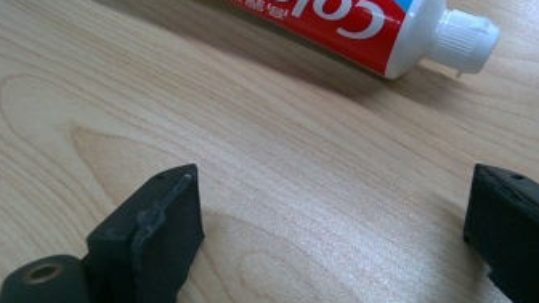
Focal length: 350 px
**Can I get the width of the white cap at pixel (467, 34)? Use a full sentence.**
The white cap at pixel (467, 34) is roughly 1.8 centimeters across.

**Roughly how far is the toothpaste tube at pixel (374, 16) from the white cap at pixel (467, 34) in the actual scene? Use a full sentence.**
The 3D distance between the toothpaste tube at pixel (374, 16) and the white cap at pixel (467, 34) comes to 3.0 centimeters.

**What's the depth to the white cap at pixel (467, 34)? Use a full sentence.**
The z-distance from the camera to the white cap at pixel (467, 34) is 10.9 centimeters.

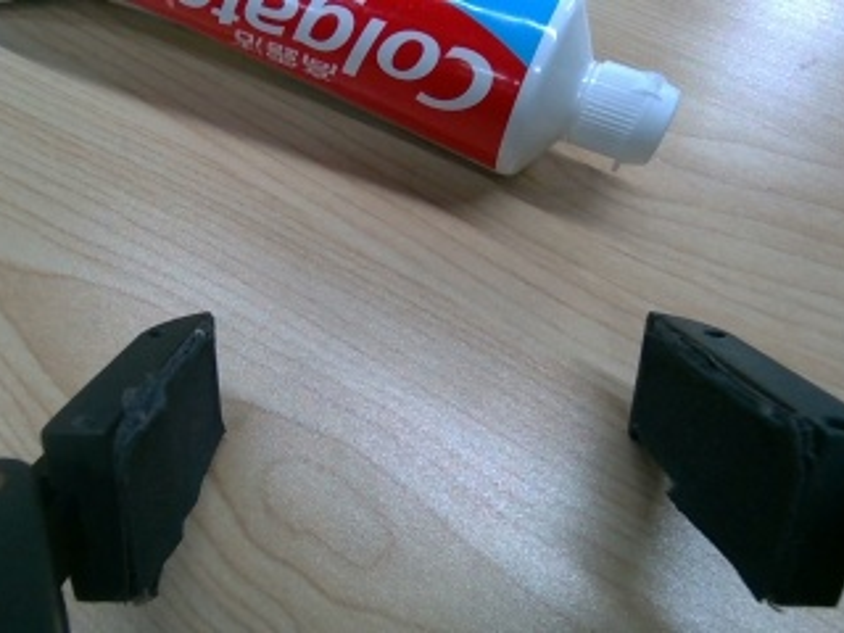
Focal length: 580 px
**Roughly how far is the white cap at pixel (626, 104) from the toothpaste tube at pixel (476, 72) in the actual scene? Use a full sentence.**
The 3D distance between the white cap at pixel (626, 104) and the toothpaste tube at pixel (476, 72) comes to 3.0 centimeters.

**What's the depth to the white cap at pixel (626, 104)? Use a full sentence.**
The z-distance from the camera to the white cap at pixel (626, 104) is 11.0 centimeters.

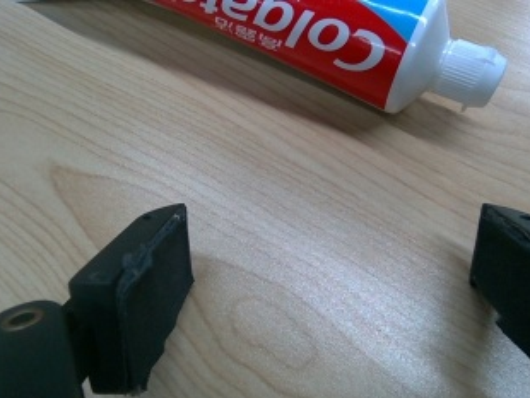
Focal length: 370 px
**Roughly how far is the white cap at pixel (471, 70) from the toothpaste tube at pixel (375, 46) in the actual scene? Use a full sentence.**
The 3D distance between the white cap at pixel (471, 70) and the toothpaste tube at pixel (375, 46) comes to 3.0 centimeters.

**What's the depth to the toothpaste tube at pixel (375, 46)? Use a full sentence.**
The z-distance from the camera to the toothpaste tube at pixel (375, 46) is 10.6 centimeters.

